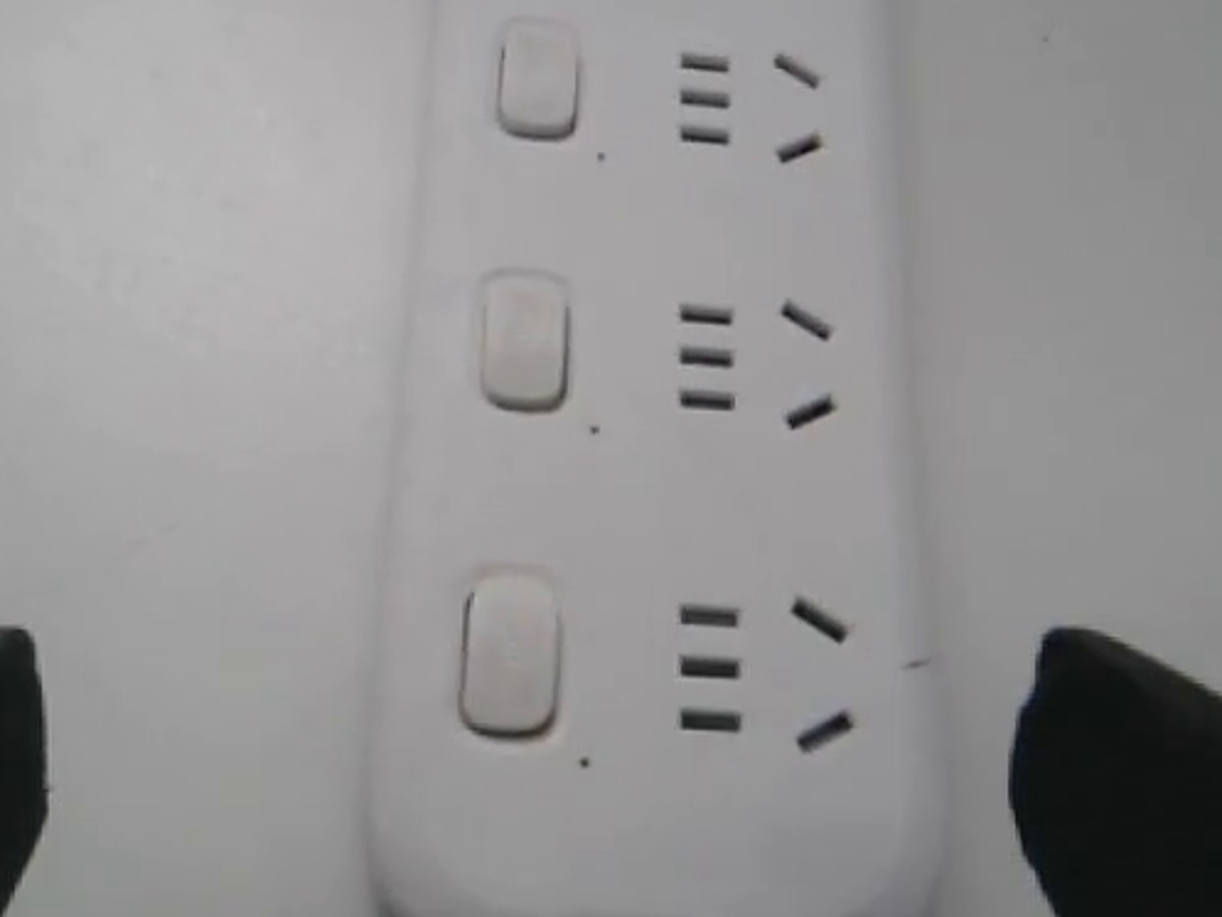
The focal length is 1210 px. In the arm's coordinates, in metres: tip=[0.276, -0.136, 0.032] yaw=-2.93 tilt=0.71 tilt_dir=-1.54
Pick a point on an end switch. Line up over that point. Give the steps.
End switch: at (507, 655)
Spot straight below the gripper: (515, 777)
Error right in the picture ≈ -0.001 m
Error up in the picture ≈ 0.014 m
Picture right, in the arm's axes = (cos(yaw), sin(yaw)) = (cos(-2.93), sin(-2.93)) = (-0.978, -0.210)
Picture up, in the arm's axes = (-sin(yaw), cos(yaw)) = (0.210, -0.978)
Move = error right × picture right + error up × picture up = -0.001 × (-0.978, -0.210) + 0.014 × (0.210, -0.978) = (0.004, -0.013) m
New position = tip + move = (0.276, -0.136) + (0.004, -0.013) = (0.280, -0.149) m
Distance to move = √(0.004² + (-0.013)²) = 0.014 m
Lined up already (within 0.02 m)? 0.014 < 0.02, so yes
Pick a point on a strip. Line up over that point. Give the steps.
Strip: at (660, 522)
Spot straight below the gripper: (515, 777)
Error right in the picture ≈ 0.019 m
Error up in the picture ≈ 0.032 m
Picture right, in the arm's axes = (cos(yaw), sin(yaw)) = (cos(-2.93), sin(-2.93)) = (-0.978, -0.210)
Picture up, in the arm's axes = (-sin(yaw), cos(yaw)) = (0.210, -0.978)
Move = error right × picture right + error up × picture up = 0.019 × (-0.978, -0.210) + 0.032 × (0.210, -0.978) = (-0.012, -0.035) m
New position = tip + move = (0.276, -0.136) + (-0.012, -0.035) = (0.264, -0.171) m
Distance to move = √((-0.012)² + (-0.035)²) = 0.037 m
Lined up already (within 0.02 m)? 0.037 ≥ 0.02, so no
